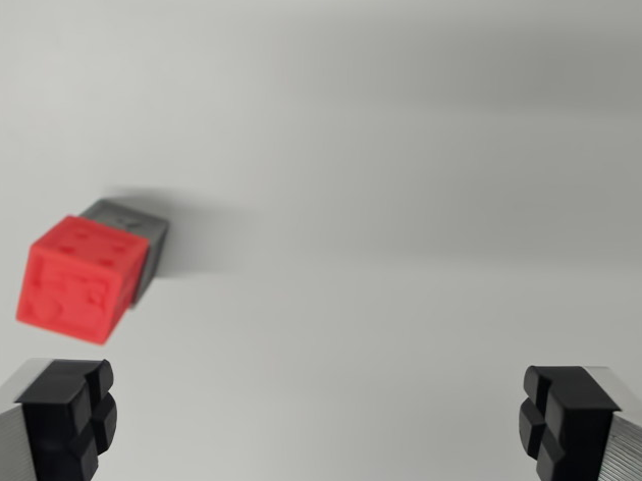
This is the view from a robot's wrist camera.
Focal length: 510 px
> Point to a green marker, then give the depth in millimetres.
This photo doesn't show any green marker.
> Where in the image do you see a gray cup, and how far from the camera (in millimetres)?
I don't see any gray cup in this image.
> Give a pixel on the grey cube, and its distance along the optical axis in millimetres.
x=138, y=225, 389 millimeters
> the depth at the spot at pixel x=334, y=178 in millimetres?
403 millimeters.
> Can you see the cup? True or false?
False.
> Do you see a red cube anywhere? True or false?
True.
